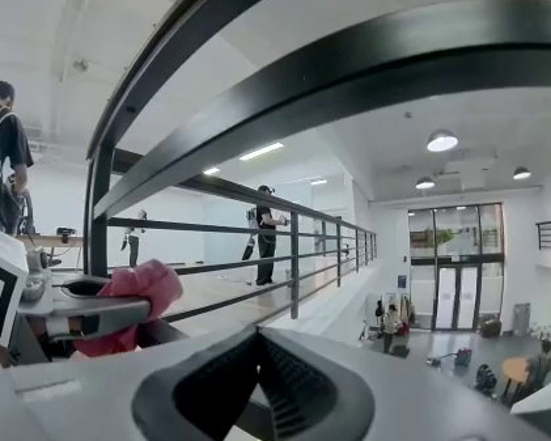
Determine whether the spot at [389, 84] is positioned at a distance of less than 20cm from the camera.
yes
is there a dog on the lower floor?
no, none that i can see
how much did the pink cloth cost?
can't tell from the photo
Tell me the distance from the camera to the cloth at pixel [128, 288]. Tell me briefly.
About 18cm from the camera.
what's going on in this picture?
a gripper camera looks out over a bright indoor space with dark railings, a pink cloth held in another gripper on the left, a few people standing around, and a lower floor with glass doors.
